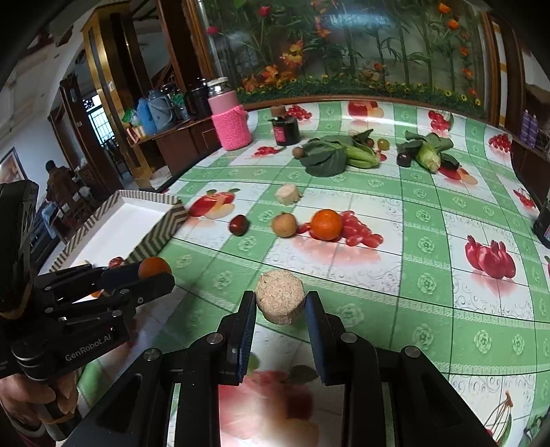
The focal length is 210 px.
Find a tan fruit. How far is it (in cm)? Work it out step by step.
Location: (284, 224)
Edge pixels: (279, 214), (290, 237)
Size in pixels = √((290 − 279)² + (237 − 214)²) = 25 px
Physical size ≈ 2.7 cm
Depth = focal length × physical size ÷ size in pixels = 210 × 2.7 ÷ 25 = 22.7 cm
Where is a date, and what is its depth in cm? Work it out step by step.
Location: (239, 224)
Edge pixels: (230, 232), (247, 219)
Size in pixels = √((247 − 230)² + (232 − 219)²) = 21 px
Physical size ≈ 2.6 cm
Depth = focal length × physical size ÷ size in pixels = 210 × 2.6 ÷ 21 = 26.0 cm
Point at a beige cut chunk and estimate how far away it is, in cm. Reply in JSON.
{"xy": [280, 302], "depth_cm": 11.3}
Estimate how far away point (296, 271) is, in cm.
20.2
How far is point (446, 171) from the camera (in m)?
0.274
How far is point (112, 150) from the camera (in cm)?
294.3
